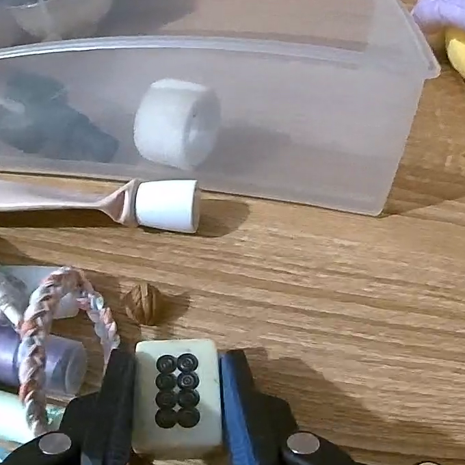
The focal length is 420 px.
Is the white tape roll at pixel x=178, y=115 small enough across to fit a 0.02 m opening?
No
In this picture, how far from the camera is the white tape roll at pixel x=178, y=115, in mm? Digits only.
162
